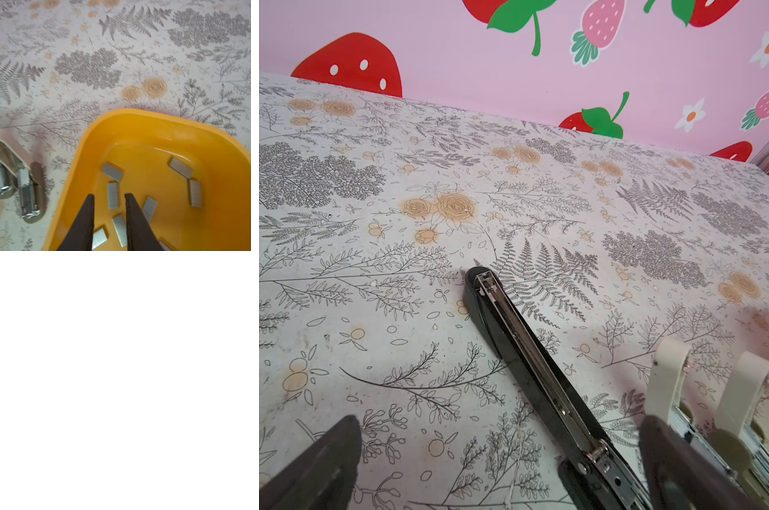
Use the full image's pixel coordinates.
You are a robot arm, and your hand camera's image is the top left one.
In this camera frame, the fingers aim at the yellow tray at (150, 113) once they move up.
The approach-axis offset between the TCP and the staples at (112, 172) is 7.5cm.
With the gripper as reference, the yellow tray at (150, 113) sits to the right.
